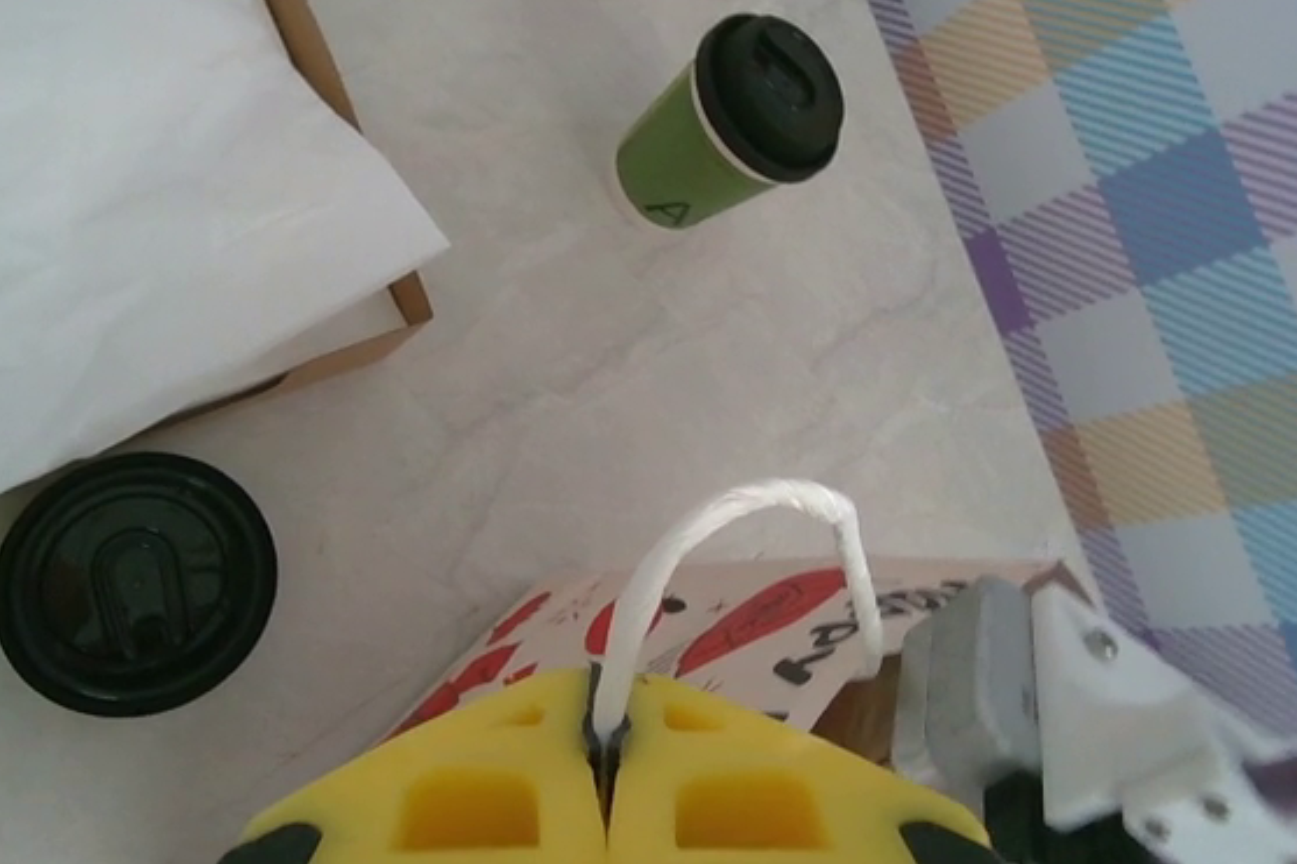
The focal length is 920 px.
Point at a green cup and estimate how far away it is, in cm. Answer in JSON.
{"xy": [746, 124], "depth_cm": 43.2}
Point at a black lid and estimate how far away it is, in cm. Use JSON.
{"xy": [136, 574], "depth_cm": 32.9}
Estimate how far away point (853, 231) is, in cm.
63.8
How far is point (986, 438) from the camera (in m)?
0.66
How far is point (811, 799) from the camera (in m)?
0.07
